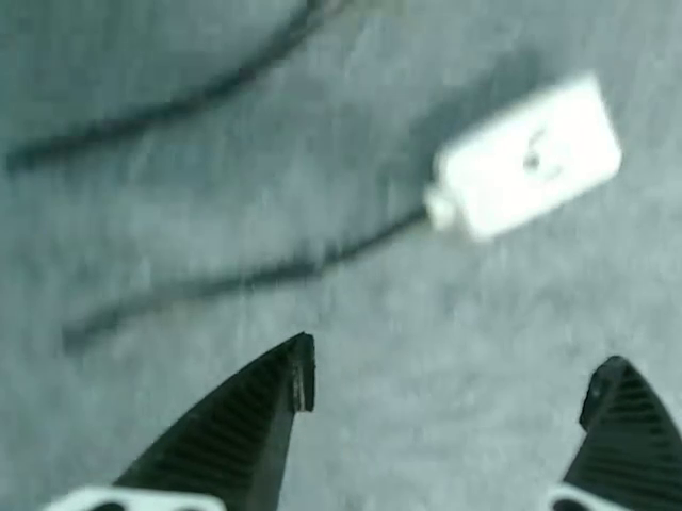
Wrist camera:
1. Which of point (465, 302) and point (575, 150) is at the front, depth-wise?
Point (575, 150)
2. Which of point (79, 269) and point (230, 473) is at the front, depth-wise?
Point (230, 473)
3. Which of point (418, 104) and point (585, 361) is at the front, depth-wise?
Point (418, 104)
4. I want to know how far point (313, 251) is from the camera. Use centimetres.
~17.1 centimeters
